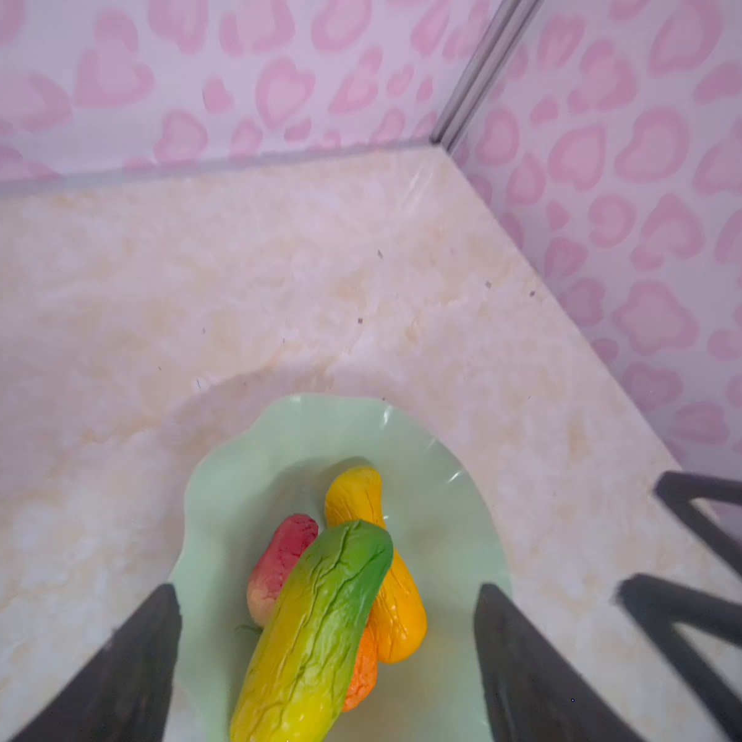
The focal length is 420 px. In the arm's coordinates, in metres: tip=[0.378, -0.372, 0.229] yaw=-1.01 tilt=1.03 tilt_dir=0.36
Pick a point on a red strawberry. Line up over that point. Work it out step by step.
Red strawberry: pixel (282, 564)
Going straight down, the gripper lands at: (223, 624)
Error right in the picture ≈ 0.030 m
Error up in the picture ≈ 0.029 m
Picture right, in the arm's axes = (cos(yaw), sin(yaw)) = (cos(-1.01), sin(-1.01)) = (0.532, -0.847)
Picture up, in the arm's axes = (-sin(yaw), cos(yaw)) = (0.847, 0.532)
Move = error right × picture right + error up × picture up = 0.030 × (0.532, -0.847) + 0.029 × (0.847, 0.532) = (0.041, -0.010) m
Target = tip + move = (0.378, -0.372) + (0.041, -0.010) = (0.419, -0.382) m
Distance to move = √(0.041² + (-0.010)²) = 0.042 m
Lined up to begin with (within 0.02 m)? 0.042 ≥ 0.02, so no
